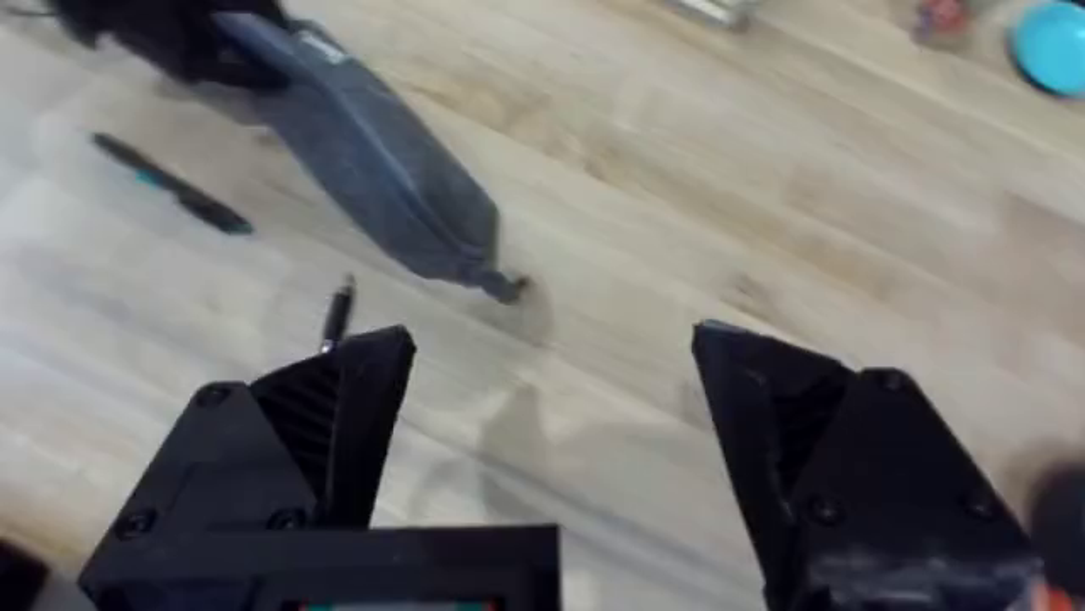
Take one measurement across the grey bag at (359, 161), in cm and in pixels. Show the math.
Physical size ≈ 8.1 cm
Opposite edges: (327, 192), (413, 112)
Apparent size = sqrt((413 - 327)^2 + (192 - 112)^2) = 117 px
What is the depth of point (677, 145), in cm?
47.9
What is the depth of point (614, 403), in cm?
44.3
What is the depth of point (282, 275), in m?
0.45
